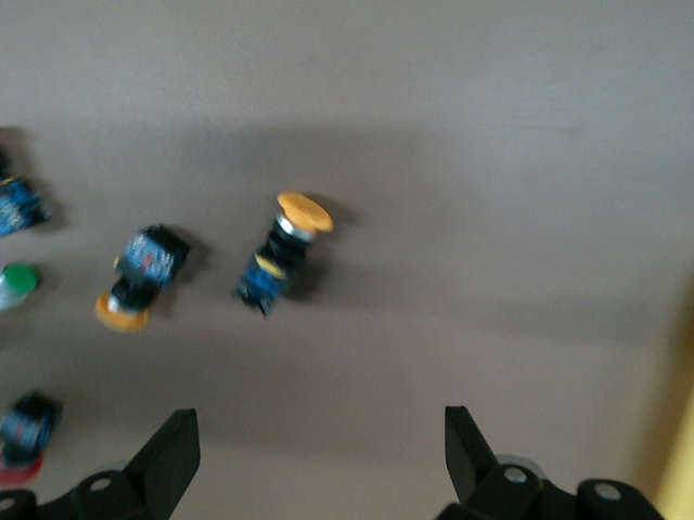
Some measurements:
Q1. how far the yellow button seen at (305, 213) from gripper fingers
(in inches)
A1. 5.5

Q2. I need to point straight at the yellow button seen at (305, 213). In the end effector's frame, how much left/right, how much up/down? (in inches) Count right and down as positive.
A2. [-0.7, -3.1]

